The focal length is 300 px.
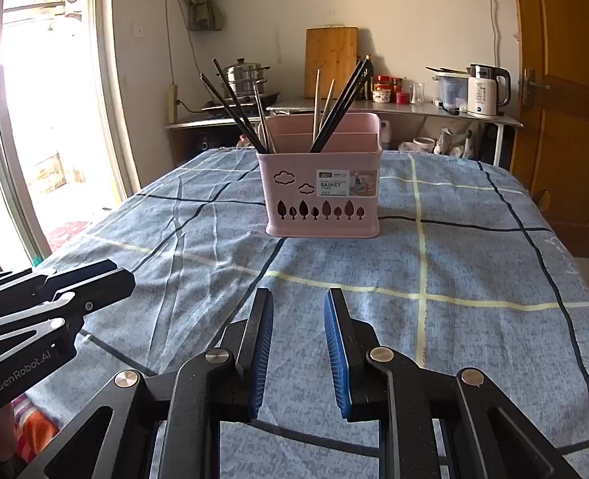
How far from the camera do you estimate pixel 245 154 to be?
28.16 inches

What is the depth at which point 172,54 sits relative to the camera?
1.420 metres

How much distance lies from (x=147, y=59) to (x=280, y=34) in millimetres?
816

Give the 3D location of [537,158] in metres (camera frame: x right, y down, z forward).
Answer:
(1.220, -0.384, 1.094)

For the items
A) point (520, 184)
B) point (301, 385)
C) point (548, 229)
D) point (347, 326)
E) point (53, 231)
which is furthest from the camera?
point (53, 231)

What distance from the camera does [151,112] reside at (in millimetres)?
1425

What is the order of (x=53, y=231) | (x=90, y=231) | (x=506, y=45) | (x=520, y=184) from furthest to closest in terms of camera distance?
(x=53, y=231) → (x=506, y=45) → (x=520, y=184) → (x=90, y=231)

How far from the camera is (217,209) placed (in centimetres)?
46.9

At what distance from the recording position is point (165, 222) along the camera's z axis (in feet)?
1.469

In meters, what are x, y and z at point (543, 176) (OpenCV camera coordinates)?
(1.287, -0.304, 1.122)

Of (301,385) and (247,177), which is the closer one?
(301,385)

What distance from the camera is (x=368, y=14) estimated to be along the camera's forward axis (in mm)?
1316

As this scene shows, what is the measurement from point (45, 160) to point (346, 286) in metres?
4.395

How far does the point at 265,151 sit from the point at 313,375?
0.832 ft

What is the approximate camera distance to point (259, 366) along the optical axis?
0.271 ft

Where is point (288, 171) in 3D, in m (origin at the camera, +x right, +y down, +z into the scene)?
(-0.008, -0.080, 0.348)

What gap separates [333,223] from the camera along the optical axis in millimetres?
377

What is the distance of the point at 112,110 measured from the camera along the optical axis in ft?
4.132

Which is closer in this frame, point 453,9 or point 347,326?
point 347,326

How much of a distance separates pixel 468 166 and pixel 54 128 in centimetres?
414.9

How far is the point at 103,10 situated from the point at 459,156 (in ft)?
6.842

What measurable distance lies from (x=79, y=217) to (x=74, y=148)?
49.64 inches

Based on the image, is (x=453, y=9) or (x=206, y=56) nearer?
(x=453, y=9)
